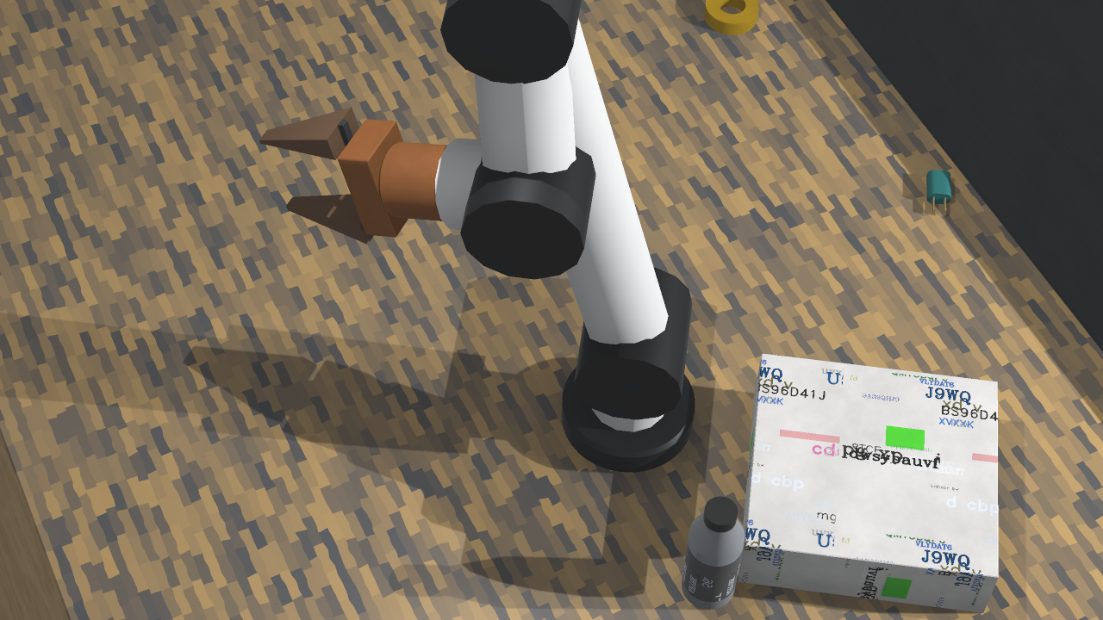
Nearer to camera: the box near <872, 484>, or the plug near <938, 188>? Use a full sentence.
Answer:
Looking at the box near <872, 484> and the plug near <938, 188>, the camera sits closer to the box.
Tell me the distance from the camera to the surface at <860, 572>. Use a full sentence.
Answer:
The surface at <860, 572> lies at roughly 1.79 metres from the camera.
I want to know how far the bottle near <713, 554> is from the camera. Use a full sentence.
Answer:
Seen from the camera, the bottle near <713, 554> lies at a depth of 1.74 metres.
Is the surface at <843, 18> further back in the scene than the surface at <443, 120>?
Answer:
yes
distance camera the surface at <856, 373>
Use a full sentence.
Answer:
The distance between the lens and the surface at <856, 373> is 1.90 metres.
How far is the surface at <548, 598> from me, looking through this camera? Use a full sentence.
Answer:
The distance between the lens and the surface at <548, 598> is 1.83 metres.
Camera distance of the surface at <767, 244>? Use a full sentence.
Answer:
The surface at <767, 244> lies at roughly 2.09 metres from the camera.
